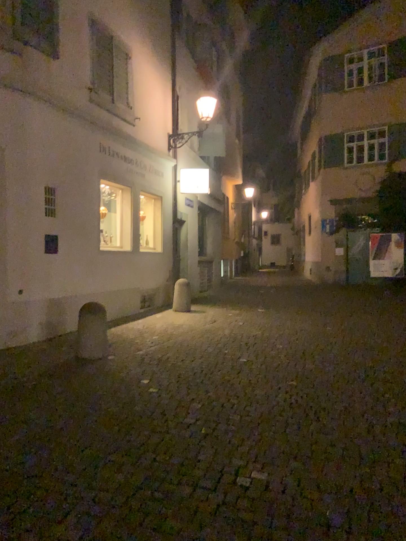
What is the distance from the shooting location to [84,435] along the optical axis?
3461 millimetres

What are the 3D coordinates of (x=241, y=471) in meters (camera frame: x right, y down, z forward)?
(0.26, 1.37, 2.97)

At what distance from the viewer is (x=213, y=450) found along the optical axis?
10.7 ft

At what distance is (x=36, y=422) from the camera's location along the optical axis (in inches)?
143

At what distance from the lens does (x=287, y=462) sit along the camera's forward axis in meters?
3.11

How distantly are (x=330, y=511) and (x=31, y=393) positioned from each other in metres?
2.89

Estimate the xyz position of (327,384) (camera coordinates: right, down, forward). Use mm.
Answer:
(1331, 1273, 4770)

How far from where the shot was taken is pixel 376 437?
3537 millimetres

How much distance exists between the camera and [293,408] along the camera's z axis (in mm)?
4125

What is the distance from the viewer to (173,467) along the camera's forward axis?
301 centimetres

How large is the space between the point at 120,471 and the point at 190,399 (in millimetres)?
1404

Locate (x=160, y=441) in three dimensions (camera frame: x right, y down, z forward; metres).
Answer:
(-0.31, 1.33, 3.38)

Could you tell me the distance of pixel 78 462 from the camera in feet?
9.95

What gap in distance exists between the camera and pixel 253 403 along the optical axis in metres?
4.22
